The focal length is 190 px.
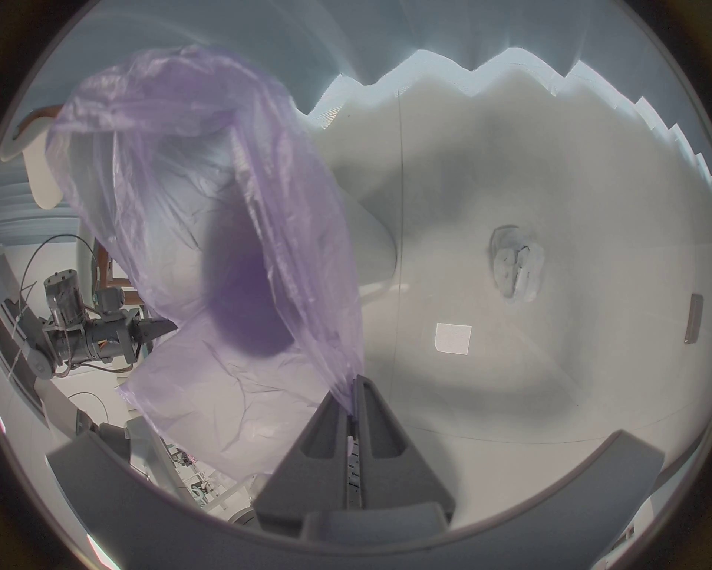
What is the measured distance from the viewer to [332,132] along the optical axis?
0.389 metres

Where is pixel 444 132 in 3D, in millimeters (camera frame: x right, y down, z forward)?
(166, -284, 282)

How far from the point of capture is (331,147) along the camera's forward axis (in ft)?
1.289

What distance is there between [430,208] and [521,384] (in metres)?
0.342

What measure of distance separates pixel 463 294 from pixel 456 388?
6.54 inches

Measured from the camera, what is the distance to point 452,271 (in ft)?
0.975

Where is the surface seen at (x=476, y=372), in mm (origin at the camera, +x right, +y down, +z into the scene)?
(205, 147, 276)

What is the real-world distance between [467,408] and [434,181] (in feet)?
1.349

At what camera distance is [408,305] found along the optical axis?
1.105 ft

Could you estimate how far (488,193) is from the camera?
0.855 feet

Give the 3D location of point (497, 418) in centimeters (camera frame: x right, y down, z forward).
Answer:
(25.6, 23.8, 25.2)

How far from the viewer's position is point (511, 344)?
24.9cm

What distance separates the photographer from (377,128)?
1.114ft

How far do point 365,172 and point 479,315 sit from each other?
34.3 centimetres

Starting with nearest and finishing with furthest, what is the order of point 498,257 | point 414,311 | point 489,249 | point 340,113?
point 498,257, point 489,249, point 414,311, point 340,113

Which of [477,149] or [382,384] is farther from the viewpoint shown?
[382,384]

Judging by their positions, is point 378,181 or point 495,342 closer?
point 495,342

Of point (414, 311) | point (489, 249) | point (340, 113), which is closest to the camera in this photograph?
point (489, 249)

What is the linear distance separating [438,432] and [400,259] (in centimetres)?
35.0

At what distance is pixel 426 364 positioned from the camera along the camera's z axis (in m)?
0.318

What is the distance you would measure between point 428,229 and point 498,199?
13.0 cm

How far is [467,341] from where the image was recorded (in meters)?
0.285
